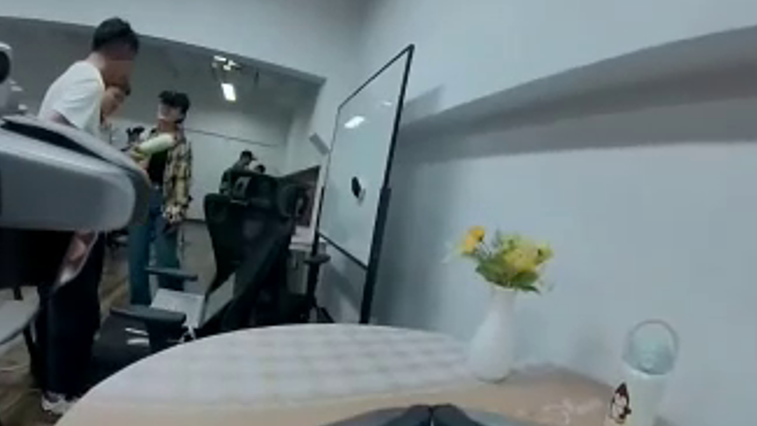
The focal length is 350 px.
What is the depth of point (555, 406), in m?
0.64
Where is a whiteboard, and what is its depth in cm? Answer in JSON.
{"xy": [359, 164], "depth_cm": 170.9}
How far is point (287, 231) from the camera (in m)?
1.25
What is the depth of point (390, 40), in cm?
213.0
